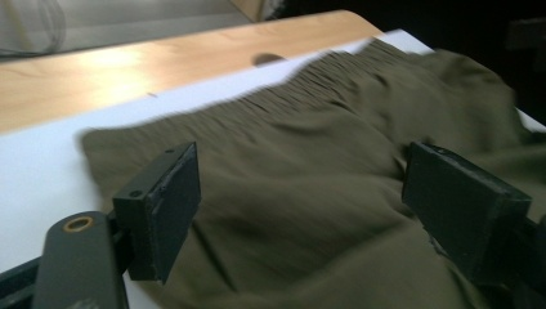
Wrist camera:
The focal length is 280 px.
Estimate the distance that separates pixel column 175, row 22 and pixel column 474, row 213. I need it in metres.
About 1.765 m, straight-line.
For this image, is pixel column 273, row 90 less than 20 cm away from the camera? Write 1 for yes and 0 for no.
0
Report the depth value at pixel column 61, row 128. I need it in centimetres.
Approximately 18.9 cm.
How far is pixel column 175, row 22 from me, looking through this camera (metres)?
The camera is 1.552 m from pixel column 175, row 22.
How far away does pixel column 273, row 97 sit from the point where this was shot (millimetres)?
About 253 mm.
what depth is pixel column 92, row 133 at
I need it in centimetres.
18.7 cm from the camera.
